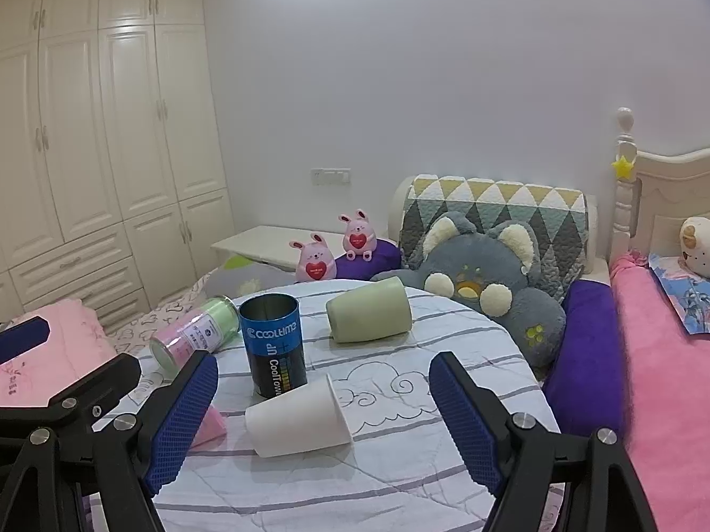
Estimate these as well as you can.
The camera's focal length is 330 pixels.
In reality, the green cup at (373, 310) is 74 mm wide.
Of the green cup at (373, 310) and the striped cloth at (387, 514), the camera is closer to the striped cloth.
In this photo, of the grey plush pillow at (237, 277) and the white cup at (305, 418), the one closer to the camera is the white cup.
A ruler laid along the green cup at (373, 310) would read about 105 mm.
